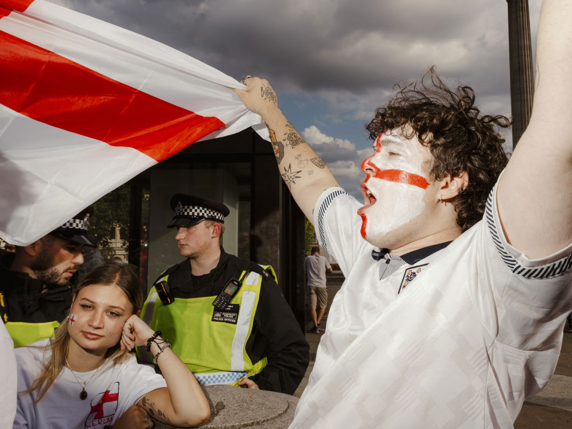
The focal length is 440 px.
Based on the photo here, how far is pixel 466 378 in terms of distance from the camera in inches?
39.1

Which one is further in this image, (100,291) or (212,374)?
(212,374)

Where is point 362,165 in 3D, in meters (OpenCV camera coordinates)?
(0.26, -0.17, 1.48)

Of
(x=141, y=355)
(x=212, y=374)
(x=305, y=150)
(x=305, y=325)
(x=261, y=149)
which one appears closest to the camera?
(x=305, y=150)

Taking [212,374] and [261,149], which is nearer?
[212,374]

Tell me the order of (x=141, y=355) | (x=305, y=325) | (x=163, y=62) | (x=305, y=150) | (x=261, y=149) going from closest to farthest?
(x=305, y=150)
(x=163, y=62)
(x=141, y=355)
(x=261, y=149)
(x=305, y=325)

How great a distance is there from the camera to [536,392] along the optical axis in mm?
1122

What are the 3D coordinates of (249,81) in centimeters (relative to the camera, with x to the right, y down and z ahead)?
(-20, -74, 245)

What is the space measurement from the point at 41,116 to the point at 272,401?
6.05ft

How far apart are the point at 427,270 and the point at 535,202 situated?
358 mm

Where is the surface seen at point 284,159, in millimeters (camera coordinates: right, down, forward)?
(-7, -260, 2081)

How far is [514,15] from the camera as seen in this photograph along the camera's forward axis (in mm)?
15287

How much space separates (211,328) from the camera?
307 centimetres

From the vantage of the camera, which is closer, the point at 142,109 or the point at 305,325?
the point at 142,109

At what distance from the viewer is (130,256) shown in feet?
20.8

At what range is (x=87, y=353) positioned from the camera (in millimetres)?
2295

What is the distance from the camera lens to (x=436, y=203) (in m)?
1.34

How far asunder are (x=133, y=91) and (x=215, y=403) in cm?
171

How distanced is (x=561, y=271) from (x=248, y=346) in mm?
2550

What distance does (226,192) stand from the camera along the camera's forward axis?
6456 mm

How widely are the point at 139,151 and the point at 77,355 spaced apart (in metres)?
1.12

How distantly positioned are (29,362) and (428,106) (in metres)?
2.17

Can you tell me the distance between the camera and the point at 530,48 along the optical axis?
15.3 metres
